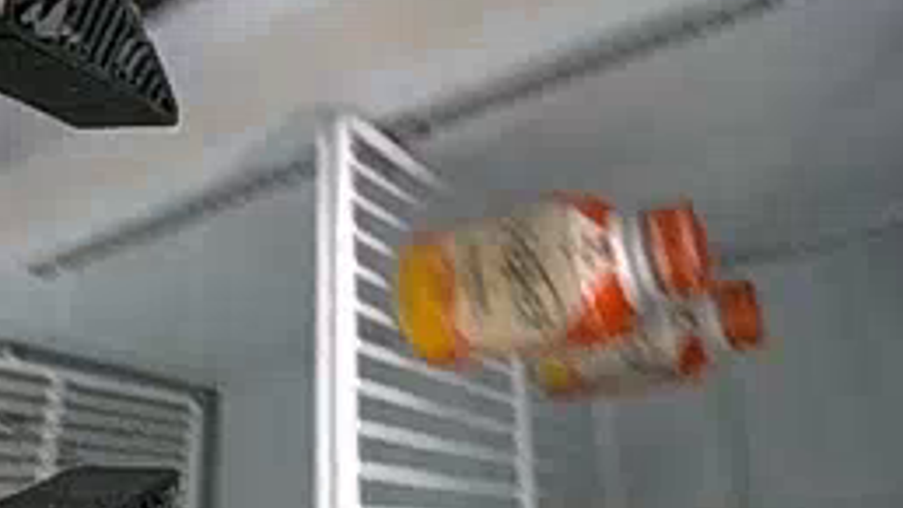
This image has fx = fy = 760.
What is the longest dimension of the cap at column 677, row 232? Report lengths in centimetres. ~3.4 cm
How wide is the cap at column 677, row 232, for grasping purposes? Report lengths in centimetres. ~2.2 cm
